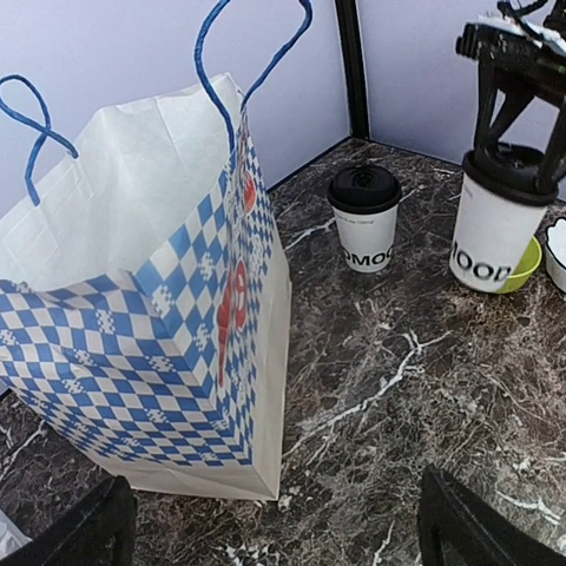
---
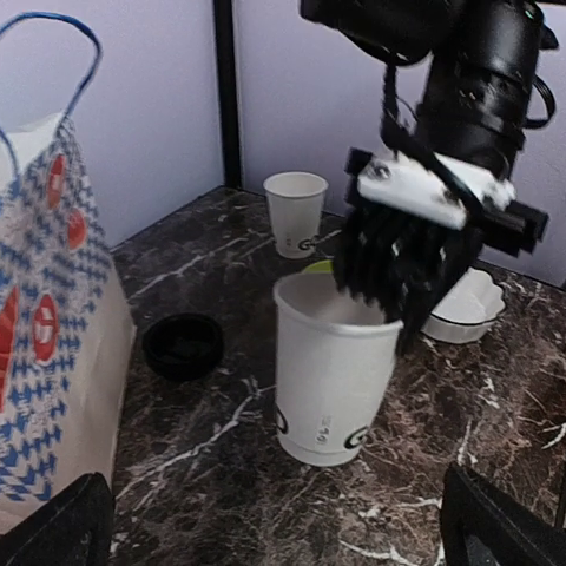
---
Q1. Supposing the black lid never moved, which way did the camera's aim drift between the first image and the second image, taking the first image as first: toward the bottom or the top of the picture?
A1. the top

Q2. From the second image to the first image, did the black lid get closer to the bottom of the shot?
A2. no

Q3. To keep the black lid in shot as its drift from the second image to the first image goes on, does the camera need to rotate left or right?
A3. right

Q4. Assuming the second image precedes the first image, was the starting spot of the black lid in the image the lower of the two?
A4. yes

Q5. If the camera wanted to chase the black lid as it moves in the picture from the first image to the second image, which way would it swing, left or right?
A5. left

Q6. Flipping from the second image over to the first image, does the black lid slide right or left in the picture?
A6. right

